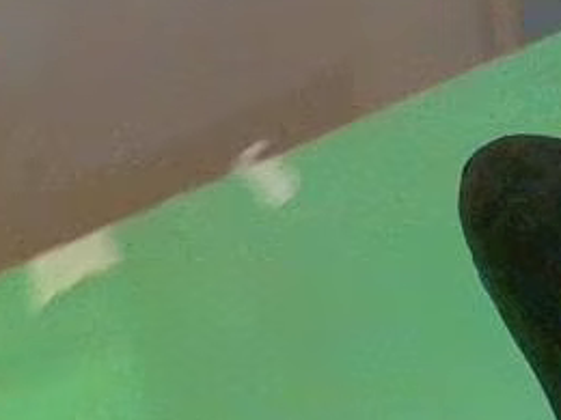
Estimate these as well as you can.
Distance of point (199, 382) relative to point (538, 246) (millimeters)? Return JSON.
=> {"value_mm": 287}
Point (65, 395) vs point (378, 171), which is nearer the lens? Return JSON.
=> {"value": "point (65, 395)"}
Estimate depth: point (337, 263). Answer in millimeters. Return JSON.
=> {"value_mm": 400}
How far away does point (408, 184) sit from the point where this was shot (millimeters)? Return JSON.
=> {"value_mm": 430}
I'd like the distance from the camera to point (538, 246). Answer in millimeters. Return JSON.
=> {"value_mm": 93}
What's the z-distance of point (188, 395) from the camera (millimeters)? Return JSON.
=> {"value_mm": 363}
